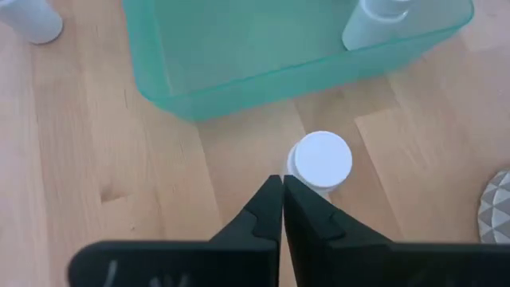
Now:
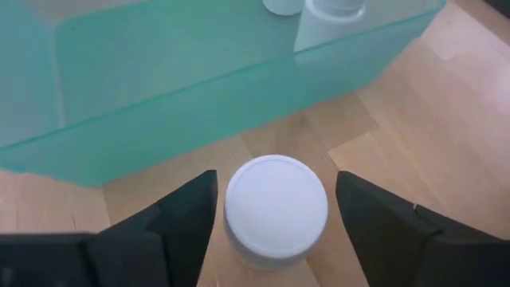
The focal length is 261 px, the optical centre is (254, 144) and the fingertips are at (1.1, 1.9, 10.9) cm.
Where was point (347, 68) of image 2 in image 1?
[382, 60]
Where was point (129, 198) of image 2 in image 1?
[215, 138]
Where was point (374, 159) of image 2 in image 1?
[388, 130]
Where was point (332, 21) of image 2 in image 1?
[379, 20]
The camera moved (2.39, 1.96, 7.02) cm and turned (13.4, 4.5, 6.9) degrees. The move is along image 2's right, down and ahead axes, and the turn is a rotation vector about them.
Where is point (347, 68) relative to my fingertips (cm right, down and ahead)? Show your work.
Match in image 1: (382, 60)
Lens distortion: small
Corrected for the turn = (382, 60) rotated by (-13.4, -4.5, -6.9) degrees = (345, 113)
Parallax in y = 113 - 68 = 45 px
Pixels from centre = 113 - 144 = -31 px
Depth = (focal length * move down - pixels from centre * move ahead) / parallax = (261 * 1.96 - (-31) * 7.02) / 45 = (511.56 - (-217.62)) / 45 = 729.18 / 45 = 16.2 cm
Right of the camera = (x - centre x) * depth / focal length = (347 - 254) * 16.2 / 261 = 5.8 cm
Down from the camera = (y - centre y) * depth / focal length = (68 - 144) * 16.2 / 261 = -4.7 cm
From the fingertips = (right, down, depth) - fingertips = (5.8, -4.7, 16.2) - (1.1, 1.9, 10.9) = (4.7, -6.6, 5.3) cm
Would closing now pinch that exact spot? no
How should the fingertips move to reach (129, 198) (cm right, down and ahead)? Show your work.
Match in image 1: (215, 138)
Lens distortion: small
Corrected for the turn = (215, 138) rotated by (-13.4, -4.5, -6.9) degrees = (196, 206)
Parallax in x = 196 - 129 = 67 px
Pixels from centre = 196 - 254 = -58 px
Depth = (focal length * move right - pixels from centre * move ahead) / parallax = (261 * 2.39 - (-58) * 7.02) / 67 = (623.79 - (-407.16)) / 67 = 1030.95 / 67 = 15.4 cm
Right of the camera = (x - centre x) * depth / focal length = (129 - 254) * 15.4 / 261 = -7.4 cm
Down from the camera = (y - centre y) * depth / focal length = (198 - 144) * 15.4 / 261 = 3.2 cm
From the fingertips = (right, down, depth) - fingertips = (-7.4, 3.2, 15.4) - (1.1, 1.9, 10.9) = (-8.5, 1.3, 4.5) cm
Would closing now pinch that exact spot? no
